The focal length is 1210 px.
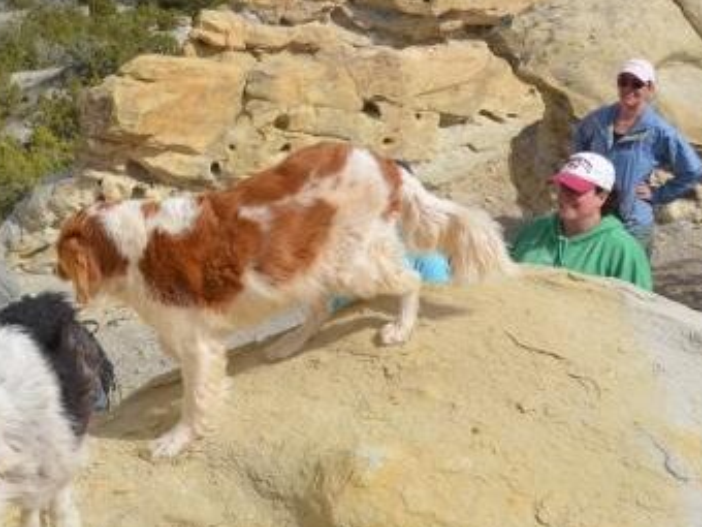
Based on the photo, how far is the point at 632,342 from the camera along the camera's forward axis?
4827 mm

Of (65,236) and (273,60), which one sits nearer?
(65,236)

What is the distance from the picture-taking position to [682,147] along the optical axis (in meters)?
7.28

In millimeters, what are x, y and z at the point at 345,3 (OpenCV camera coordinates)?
(-63, -3152, 14495)

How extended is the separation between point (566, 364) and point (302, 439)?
3.43 feet

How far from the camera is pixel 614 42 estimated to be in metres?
13.7

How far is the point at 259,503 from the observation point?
14.3ft

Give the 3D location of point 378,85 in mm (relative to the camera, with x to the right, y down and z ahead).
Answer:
(311, -2005, 13579)

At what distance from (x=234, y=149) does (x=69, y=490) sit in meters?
8.53

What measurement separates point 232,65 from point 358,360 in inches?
331

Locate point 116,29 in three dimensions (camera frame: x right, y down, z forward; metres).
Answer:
(-4.90, -4.87, 24.76)

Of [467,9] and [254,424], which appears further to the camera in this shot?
[467,9]

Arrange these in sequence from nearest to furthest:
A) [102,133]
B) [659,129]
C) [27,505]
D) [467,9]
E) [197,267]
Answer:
[27,505]
[197,267]
[659,129]
[102,133]
[467,9]

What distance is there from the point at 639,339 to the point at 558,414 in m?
0.59

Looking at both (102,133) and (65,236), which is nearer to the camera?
(65,236)

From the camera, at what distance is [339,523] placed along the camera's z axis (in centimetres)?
412

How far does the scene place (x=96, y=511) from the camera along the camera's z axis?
437 centimetres

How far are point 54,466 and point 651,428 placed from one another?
81.4 inches

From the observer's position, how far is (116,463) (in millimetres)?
4705

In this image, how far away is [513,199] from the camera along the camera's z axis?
1444 cm

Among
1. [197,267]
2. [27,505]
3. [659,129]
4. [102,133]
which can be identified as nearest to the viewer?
[27,505]

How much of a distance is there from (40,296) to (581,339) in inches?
83.6

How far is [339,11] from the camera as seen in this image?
14.5 metres
